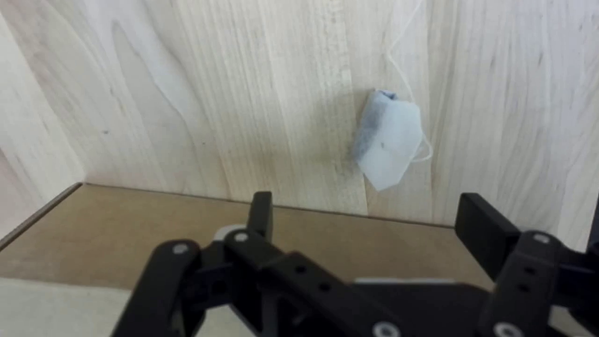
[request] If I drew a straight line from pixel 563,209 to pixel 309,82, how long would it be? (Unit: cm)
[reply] Roughly 19.0 centimeters in a straight line.
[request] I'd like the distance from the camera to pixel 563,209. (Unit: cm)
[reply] I'd say 22.9 centimeters.
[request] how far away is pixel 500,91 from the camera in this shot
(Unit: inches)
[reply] Maybe 7.6 inches.
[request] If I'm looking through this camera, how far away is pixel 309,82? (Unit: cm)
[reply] Roughly 18.9 centimeters.
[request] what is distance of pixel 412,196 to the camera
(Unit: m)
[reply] Pixel 412,196 sits about 0.223 meters away.
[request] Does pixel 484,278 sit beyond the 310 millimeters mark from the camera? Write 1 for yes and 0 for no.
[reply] 0
